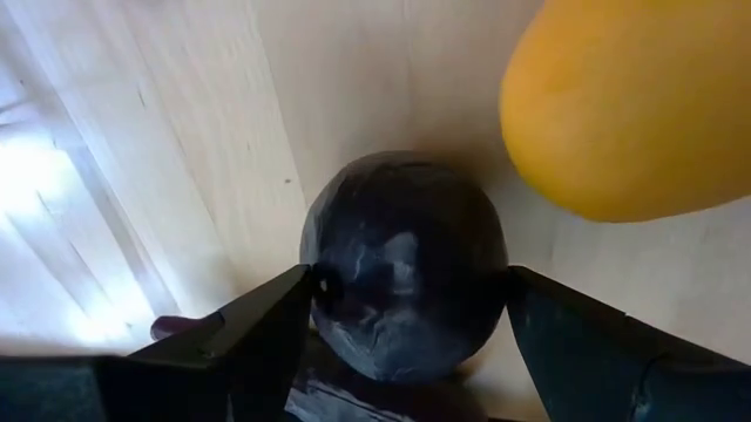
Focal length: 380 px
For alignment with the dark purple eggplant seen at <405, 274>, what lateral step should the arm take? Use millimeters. 4 to the left
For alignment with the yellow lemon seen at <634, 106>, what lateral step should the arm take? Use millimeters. 37 to the right
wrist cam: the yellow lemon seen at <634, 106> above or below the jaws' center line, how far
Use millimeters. 50 up
